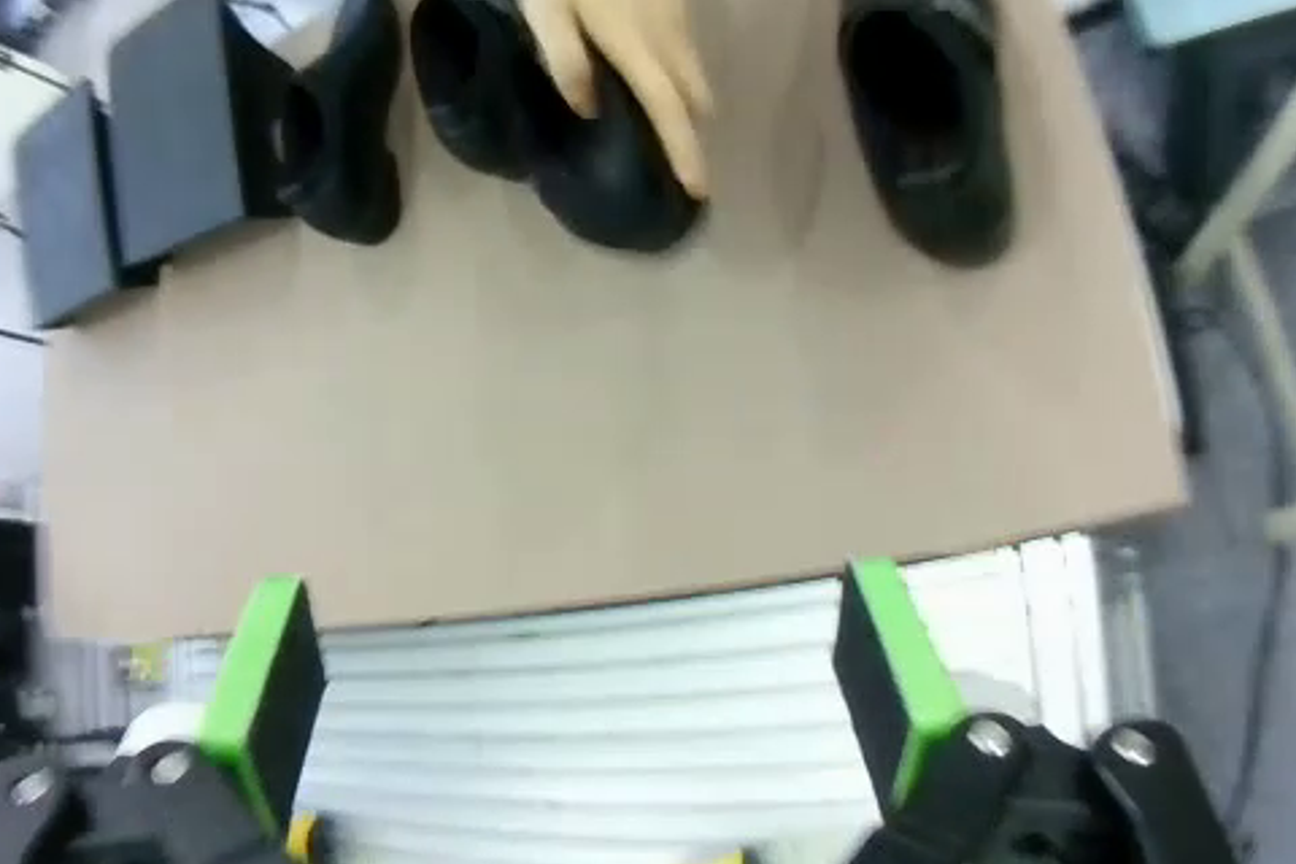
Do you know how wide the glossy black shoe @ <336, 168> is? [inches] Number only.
3.7
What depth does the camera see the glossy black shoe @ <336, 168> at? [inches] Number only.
29.5
